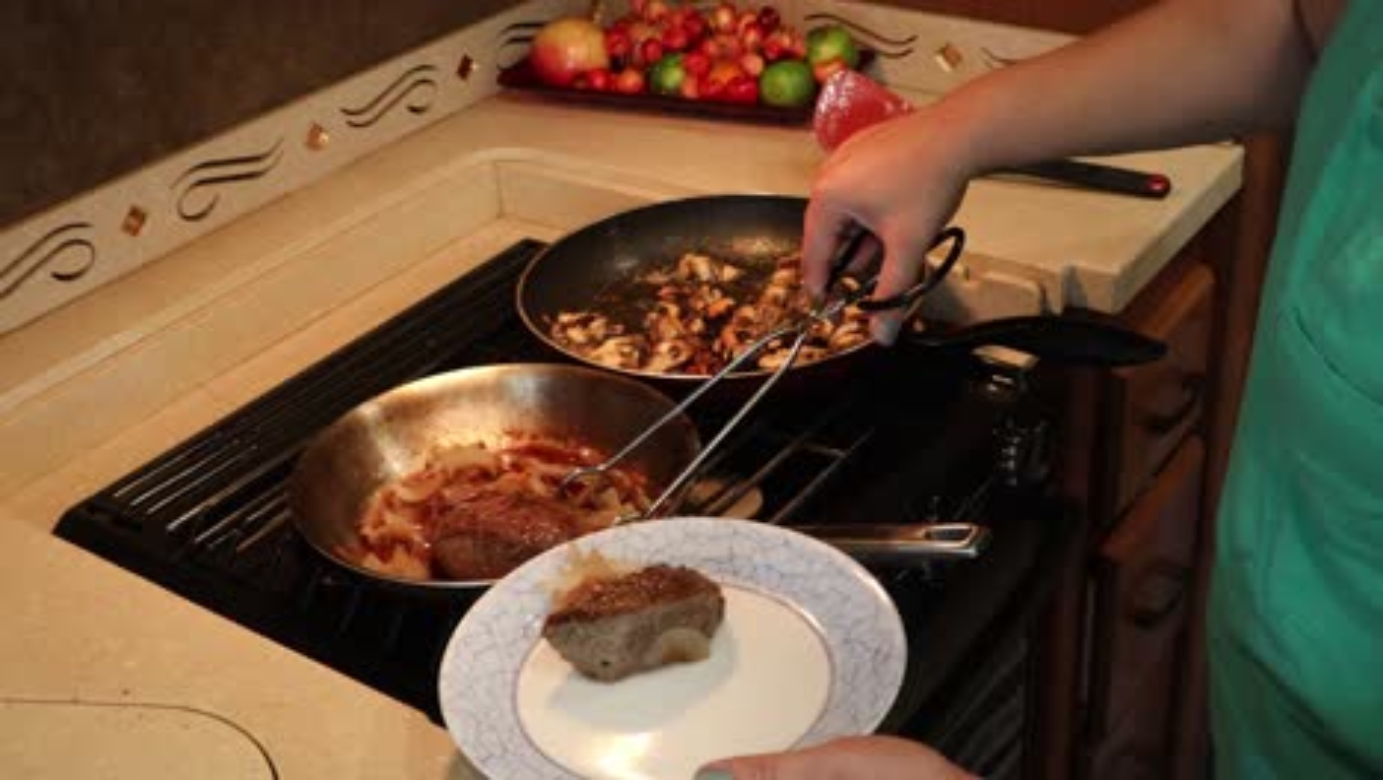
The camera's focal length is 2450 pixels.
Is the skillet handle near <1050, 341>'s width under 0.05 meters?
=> Yes.
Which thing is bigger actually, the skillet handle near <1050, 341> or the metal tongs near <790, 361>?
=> metal tongs
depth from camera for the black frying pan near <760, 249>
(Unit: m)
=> 1.74
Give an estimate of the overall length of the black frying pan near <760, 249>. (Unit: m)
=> 0.45
